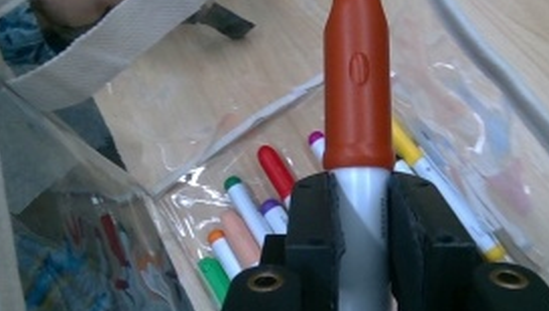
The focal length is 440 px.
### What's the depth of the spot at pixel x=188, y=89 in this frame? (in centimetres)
About 38.8 cm

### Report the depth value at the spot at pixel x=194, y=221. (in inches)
About 13.6 in

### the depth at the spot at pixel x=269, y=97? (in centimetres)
About 37.3 cm

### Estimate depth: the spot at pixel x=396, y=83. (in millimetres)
About 357 mm

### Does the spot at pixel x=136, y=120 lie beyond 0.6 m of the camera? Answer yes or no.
No

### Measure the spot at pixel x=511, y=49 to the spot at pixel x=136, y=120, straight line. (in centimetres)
About 32.0 cm

